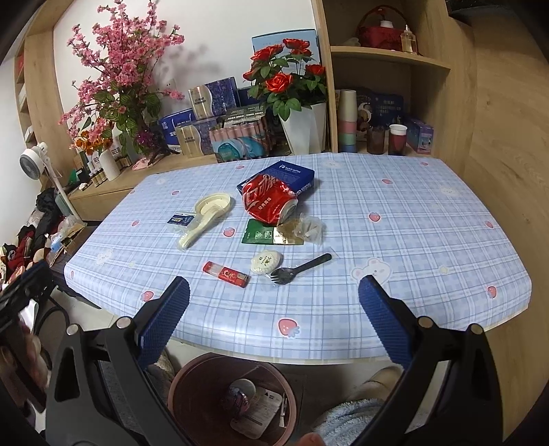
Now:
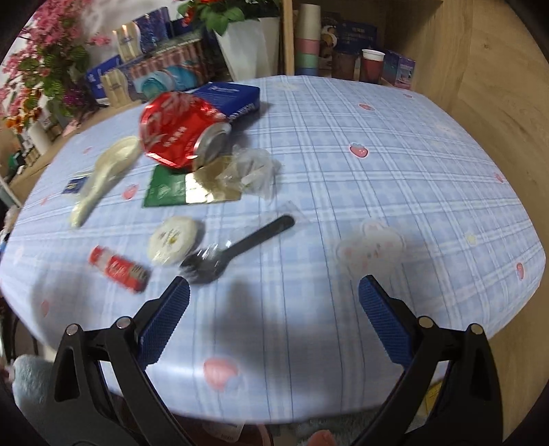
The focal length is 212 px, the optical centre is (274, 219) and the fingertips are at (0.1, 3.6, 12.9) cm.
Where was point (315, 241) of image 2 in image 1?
[341, 267]
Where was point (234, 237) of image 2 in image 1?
[299, 263]
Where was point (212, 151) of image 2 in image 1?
[288, 216]
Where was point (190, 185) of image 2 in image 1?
[275, 234]
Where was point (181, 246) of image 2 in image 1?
[271, 264]
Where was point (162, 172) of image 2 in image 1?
[255, 224]
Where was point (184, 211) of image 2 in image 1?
[271, 248]
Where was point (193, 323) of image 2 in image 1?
[275, 302]
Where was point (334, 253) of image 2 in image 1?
[350, 273]
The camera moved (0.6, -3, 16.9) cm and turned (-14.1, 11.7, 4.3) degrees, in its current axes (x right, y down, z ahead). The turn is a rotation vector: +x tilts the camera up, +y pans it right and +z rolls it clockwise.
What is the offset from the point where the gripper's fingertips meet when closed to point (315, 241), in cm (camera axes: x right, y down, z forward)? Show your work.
In image 1: (341, 267)
Lens distortion: too large to triangulate
Depth ≈ 17.3 cm
Right of the camera = (x − centre x) × depth / focal length = (315 − 274) × 17.3 / 212 = 3.3 cm
Down from the camera = (y − centre y) × depth / focal length = (241 − 219) × 17.3 / 212 = 1.8 cm
Offset = (right, down, depth) − fingertips = (3.3, 1.8, 17.3) − (0.1, 3.6, 12.9) = (3.2, -1.8, 4.4) cm
Between the fingers? no
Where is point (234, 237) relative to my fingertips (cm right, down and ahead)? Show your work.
In image 1: (299, 263)
Lens distortion: small
Corrected for the turn = (299, 263) rotated by (14.1, -11.7, -4.3) degrees = (257, 210)
Parallax in y = 210 − 237 = -27 px
Pixels from centre = 210 − 219 = -9 px
Depth = (focal length × move down − pixels from centre × move ahead) / parallax = (212 × (-3) − (-9) × 16.9) / (-27) = (-636 − (-152.1)) / (-27) = -483.9 / (-27) = 17.9 cm
Right of the camera = (x − centre x) × depth / focal length = (234 − 274) × 17.9 / 212 = -3.4 cm
Down from the camera = (y − centre y) × depth / focal length = (237 − 219) × 17.9 / 212 = 1.5 cm
Offset = (right, down, depth) − fingertips = (-3.4, 1.5, 17.9) − (0.1, 3.6, 12.9) = (-3.5, -2.1, 5.0) cm
Between the fingers? no
